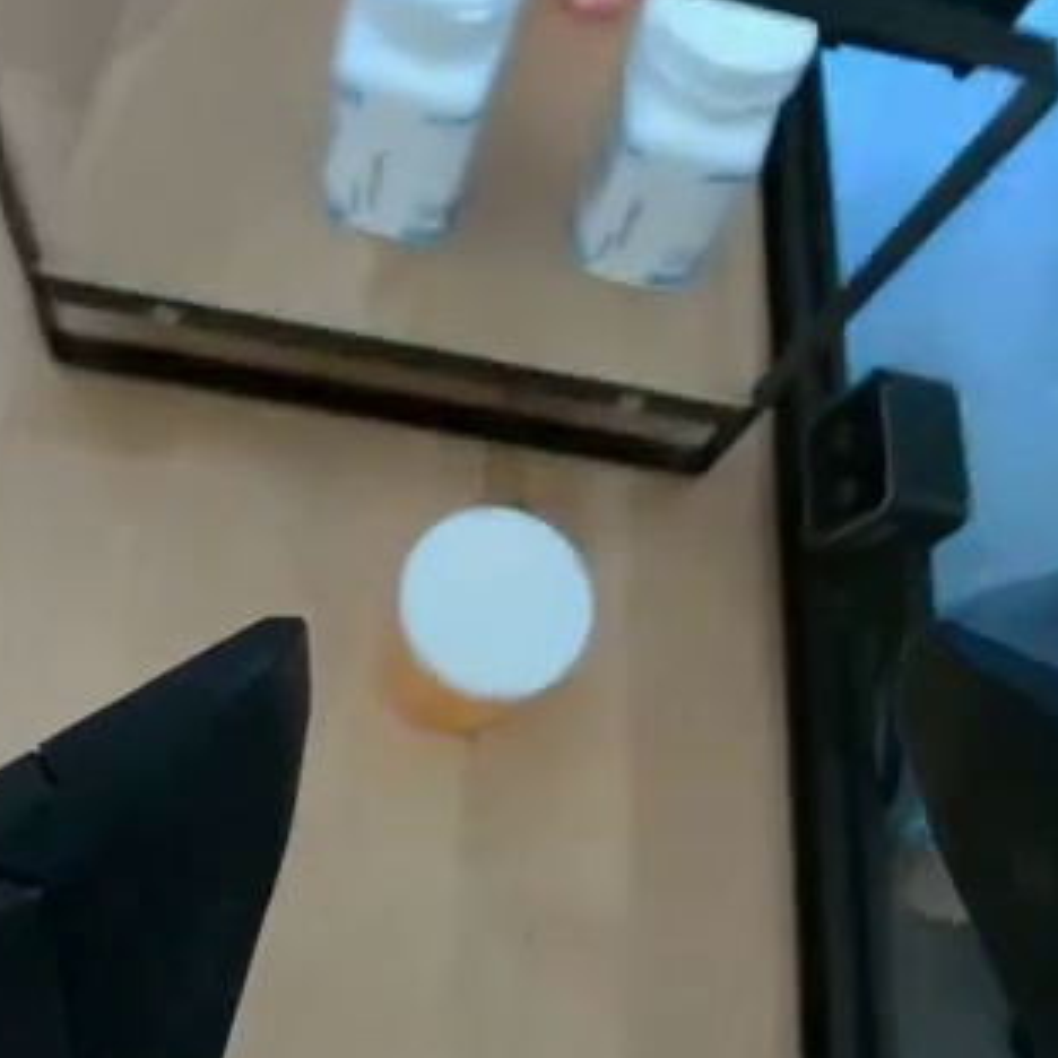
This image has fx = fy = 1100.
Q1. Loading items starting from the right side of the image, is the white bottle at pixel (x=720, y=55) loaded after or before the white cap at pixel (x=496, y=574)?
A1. before

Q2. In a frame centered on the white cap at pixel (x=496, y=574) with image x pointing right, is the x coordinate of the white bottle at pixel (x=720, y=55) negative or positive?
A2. positive

